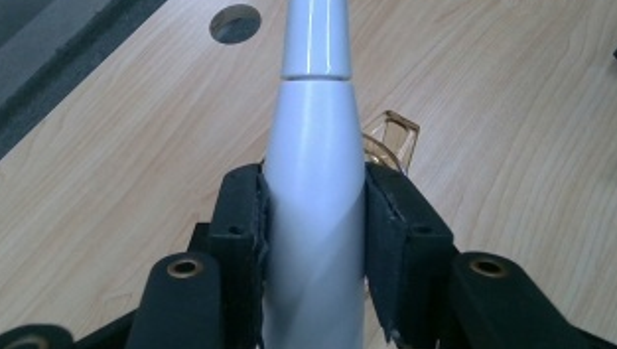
### I'd like to know the distance between point (x=584, y=182) and point (x=121, y=123). (in cm) Round it.
~35 cm

### I'd like to know the distance between point (x=93, y=105) and point (x=121, y=117). (in cm) Round it.
~3 cm

### I'd like to know the distance between point (x=592, y=168) and point (x=69, y=48). (in cm) Round it.
~137 cm

### Farther one, point (x=93, y=105) or point (x=584, y=182)?
Point (x=93, y=105) is the farther one.

